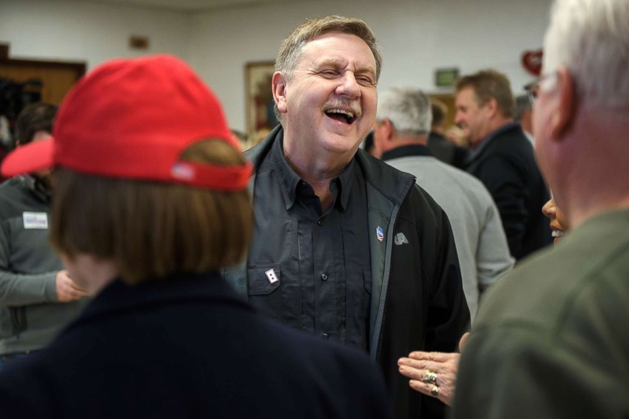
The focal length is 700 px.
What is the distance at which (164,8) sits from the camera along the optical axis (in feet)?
34.6

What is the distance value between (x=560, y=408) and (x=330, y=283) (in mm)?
1290

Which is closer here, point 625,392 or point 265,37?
point 625,392

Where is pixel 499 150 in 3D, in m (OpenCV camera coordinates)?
(1.16, -0.37, 4.42)

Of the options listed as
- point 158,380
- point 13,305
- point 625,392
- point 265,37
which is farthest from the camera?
point 265,37

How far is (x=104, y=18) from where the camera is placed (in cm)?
990

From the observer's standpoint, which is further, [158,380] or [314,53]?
[314,53]

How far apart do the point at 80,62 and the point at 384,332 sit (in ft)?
28.9

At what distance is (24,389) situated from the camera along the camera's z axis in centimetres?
88

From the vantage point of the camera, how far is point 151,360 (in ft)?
3.02

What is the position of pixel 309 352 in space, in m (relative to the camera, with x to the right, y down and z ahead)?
(-0.01, 0.21, 1.04)

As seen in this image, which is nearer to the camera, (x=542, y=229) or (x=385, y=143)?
(x=385, y=143)

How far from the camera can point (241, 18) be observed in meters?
10.5

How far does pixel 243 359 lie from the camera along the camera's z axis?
3.15 feet

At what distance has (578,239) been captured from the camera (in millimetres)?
845

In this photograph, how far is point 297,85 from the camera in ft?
7.19

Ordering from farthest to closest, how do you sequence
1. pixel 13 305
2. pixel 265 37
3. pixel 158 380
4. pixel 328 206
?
1. pixel 265 37
2. pixel 13 305
3. pixel 328 206
4. pixel 158 380

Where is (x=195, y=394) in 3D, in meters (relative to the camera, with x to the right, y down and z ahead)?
(-0.16, 0.24, 0.93)

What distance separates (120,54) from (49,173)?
7.44m

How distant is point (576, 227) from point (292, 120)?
139cm

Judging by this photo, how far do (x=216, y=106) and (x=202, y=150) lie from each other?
0.31 ft

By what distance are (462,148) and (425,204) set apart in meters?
3.73

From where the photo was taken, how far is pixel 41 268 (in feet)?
10.1
